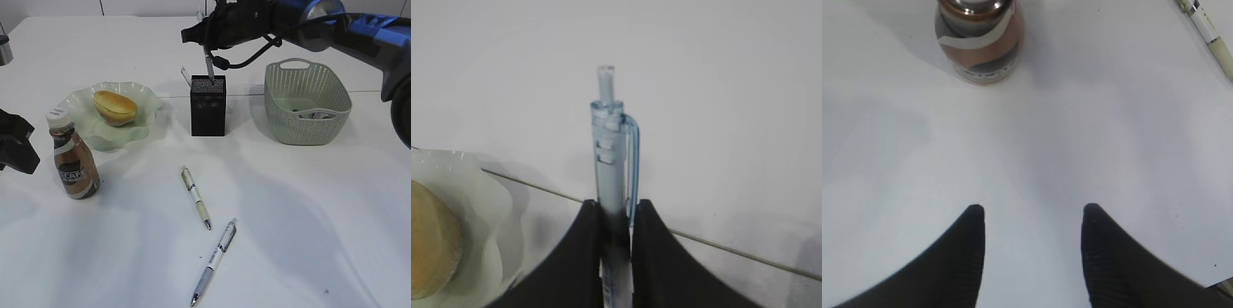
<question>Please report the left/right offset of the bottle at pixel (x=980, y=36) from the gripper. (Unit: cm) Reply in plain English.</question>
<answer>Something like 2.8 centimeters to the left.</answer>
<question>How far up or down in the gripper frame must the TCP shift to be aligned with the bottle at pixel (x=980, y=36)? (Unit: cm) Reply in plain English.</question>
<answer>Just 6.6 centimeters up.</answer>
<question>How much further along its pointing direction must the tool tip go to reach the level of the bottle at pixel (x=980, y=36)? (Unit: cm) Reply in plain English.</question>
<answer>Looks like 7.5 centimeters.</answer>
